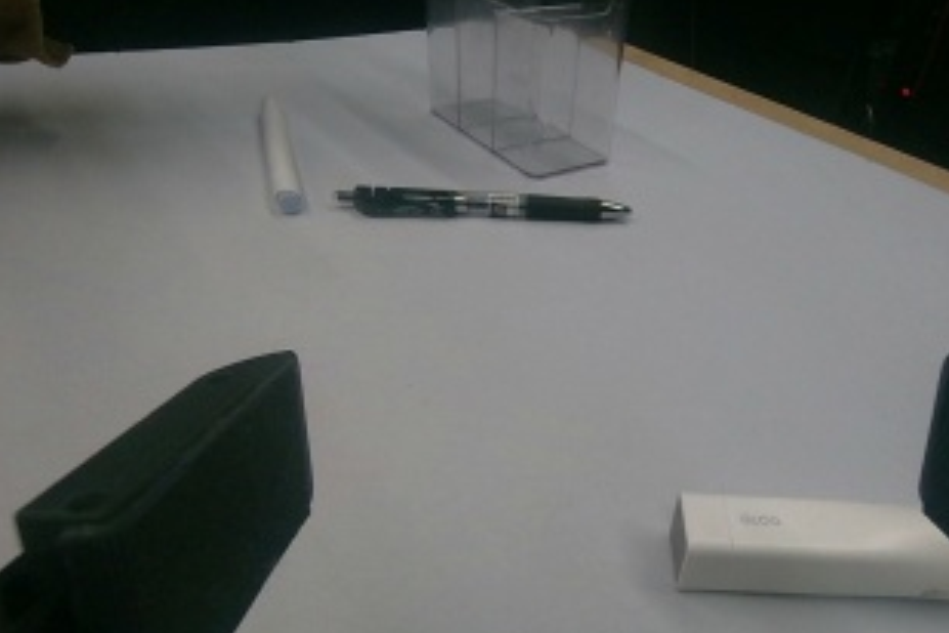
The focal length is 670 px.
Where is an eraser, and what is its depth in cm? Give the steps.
Position in the image: (753, 545)
Edges: (840, 593), (844, 501)
Span in the image = √((844 - 840)² + (593 - 501)²) = 92 px
Actual span ≈ 2.4 cm
Distance from the camera = focal length × actual span / span in the image = 670 × 2.4 / 92 = 17.5 cm
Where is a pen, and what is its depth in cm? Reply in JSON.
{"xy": [379, 201], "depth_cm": 32.8}
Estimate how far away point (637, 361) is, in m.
0.255
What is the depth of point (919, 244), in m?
0.353
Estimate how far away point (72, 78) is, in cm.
45.0
